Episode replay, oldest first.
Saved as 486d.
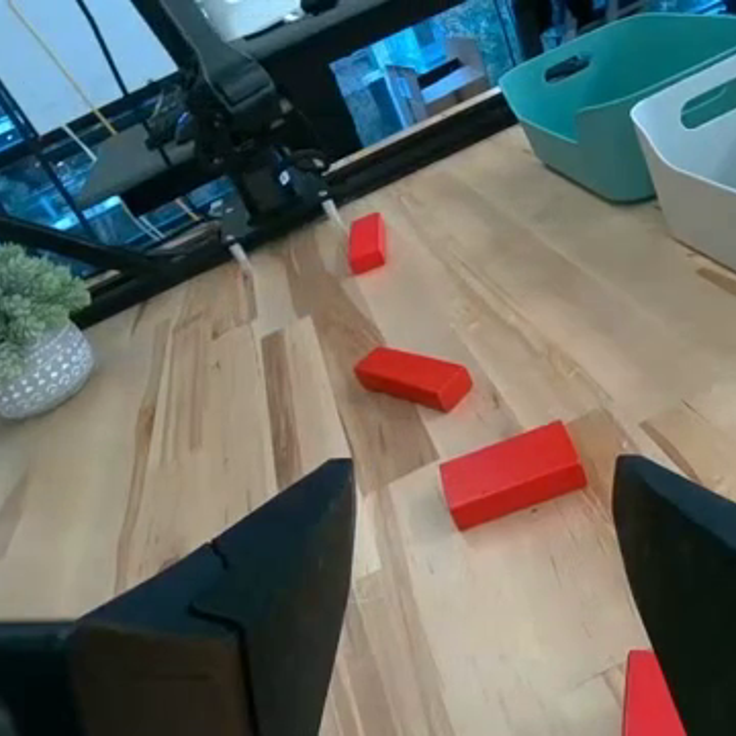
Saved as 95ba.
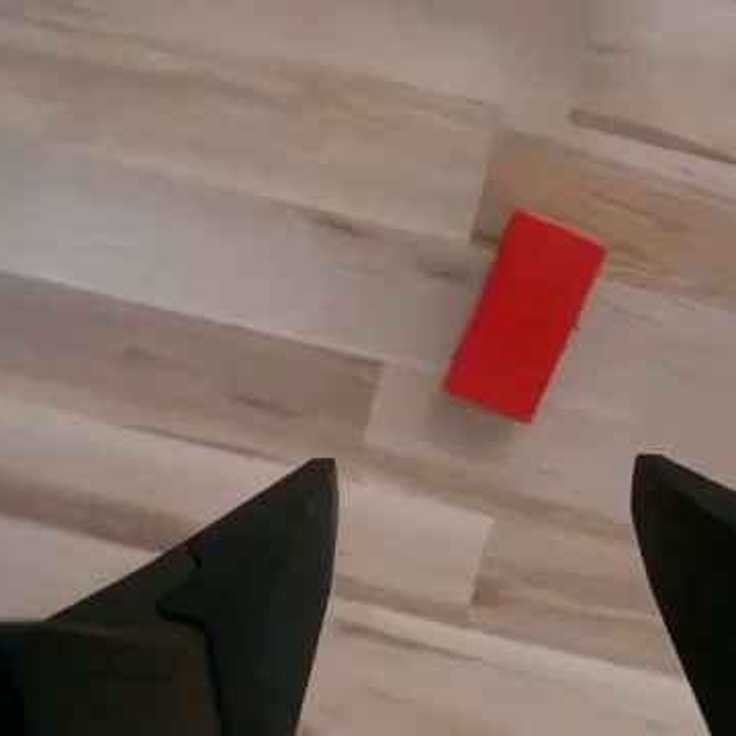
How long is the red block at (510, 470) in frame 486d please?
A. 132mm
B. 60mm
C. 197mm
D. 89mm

B

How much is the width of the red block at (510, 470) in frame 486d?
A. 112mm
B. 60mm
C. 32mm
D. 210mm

C

